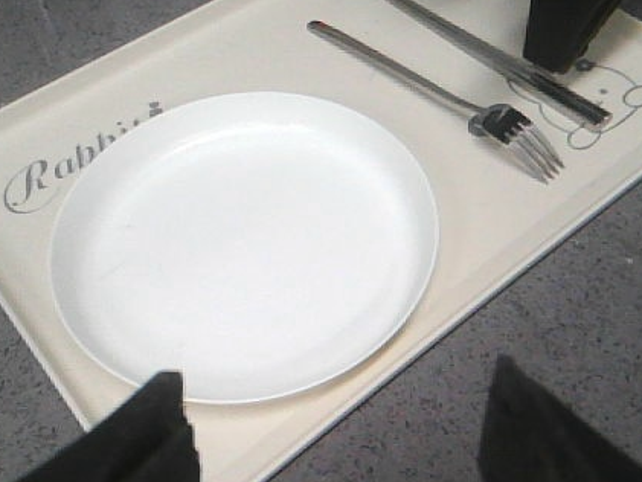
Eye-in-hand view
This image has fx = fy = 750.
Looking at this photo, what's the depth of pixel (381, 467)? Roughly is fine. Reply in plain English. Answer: I'd estimate 306mm.
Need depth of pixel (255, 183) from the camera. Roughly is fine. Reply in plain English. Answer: Looks like 396mm.
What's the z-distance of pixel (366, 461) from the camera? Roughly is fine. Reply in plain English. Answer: Somewhere near 308mm.
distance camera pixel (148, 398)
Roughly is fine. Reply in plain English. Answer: It's about 102mm away.
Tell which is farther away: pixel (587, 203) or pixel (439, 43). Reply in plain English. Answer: I think pixel (439, 43).
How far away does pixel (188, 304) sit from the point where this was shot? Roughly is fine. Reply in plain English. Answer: Depth: 355mm.
